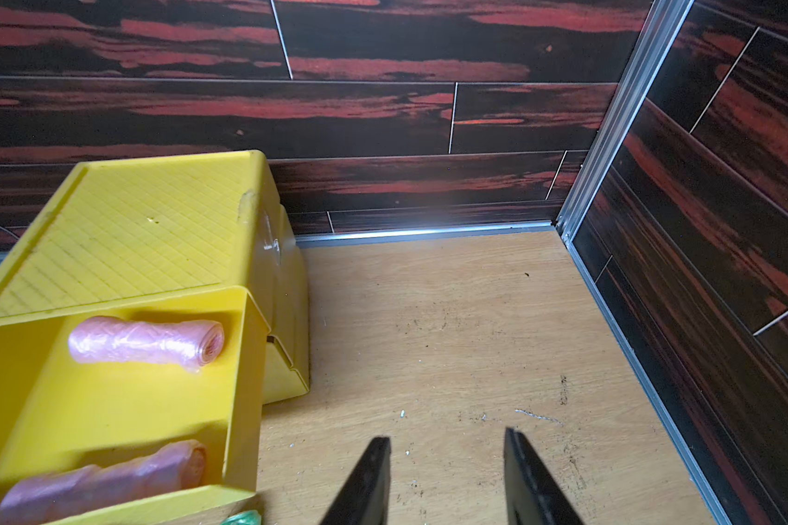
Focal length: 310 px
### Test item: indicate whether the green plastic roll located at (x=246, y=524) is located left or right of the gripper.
Left!

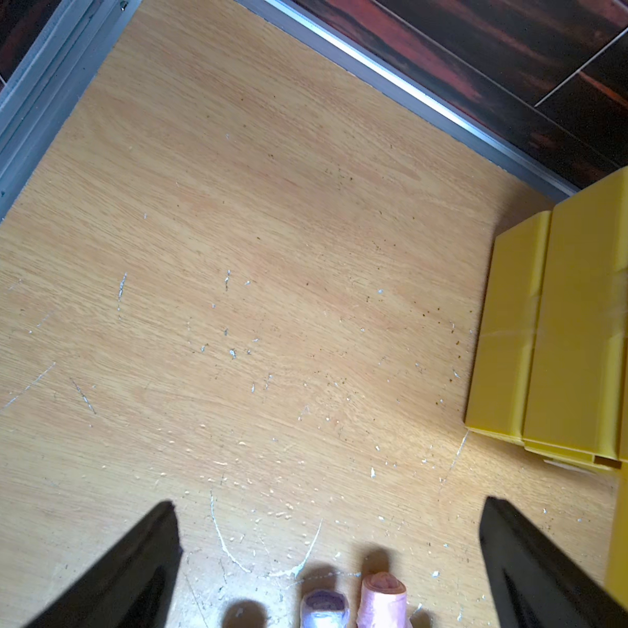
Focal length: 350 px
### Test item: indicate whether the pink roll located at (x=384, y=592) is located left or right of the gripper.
Right!

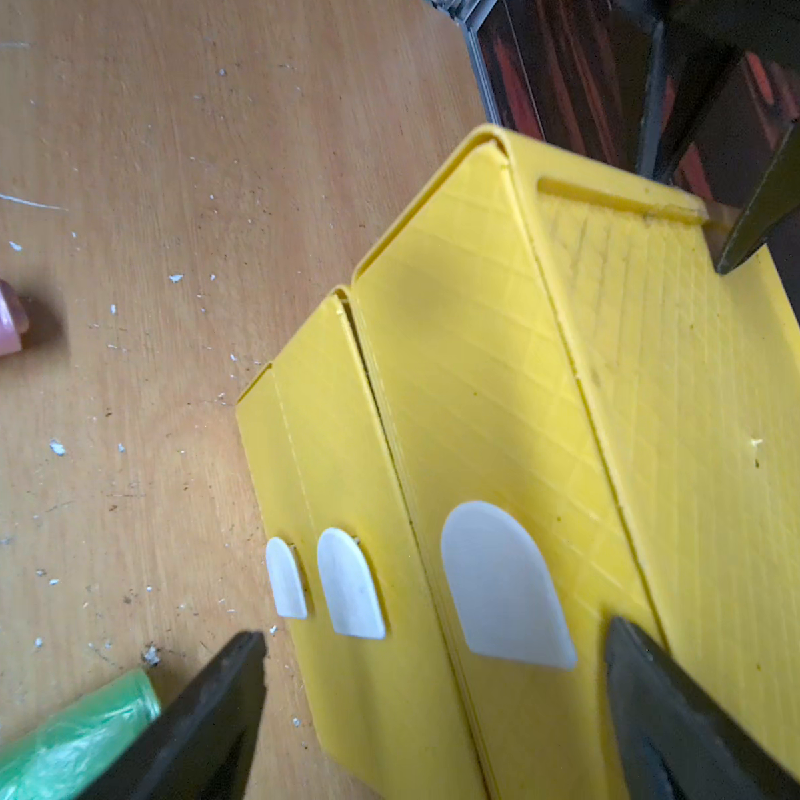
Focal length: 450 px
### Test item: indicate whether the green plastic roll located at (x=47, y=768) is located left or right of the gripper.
Left!

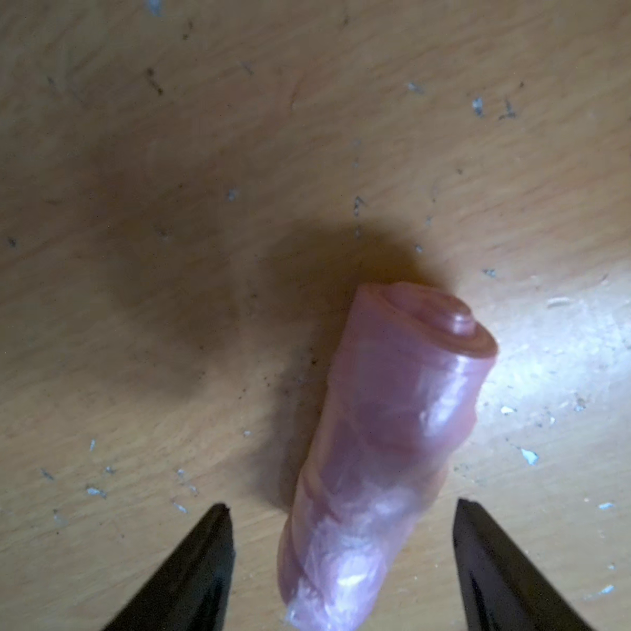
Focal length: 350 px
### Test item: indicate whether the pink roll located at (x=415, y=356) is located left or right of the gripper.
Right!

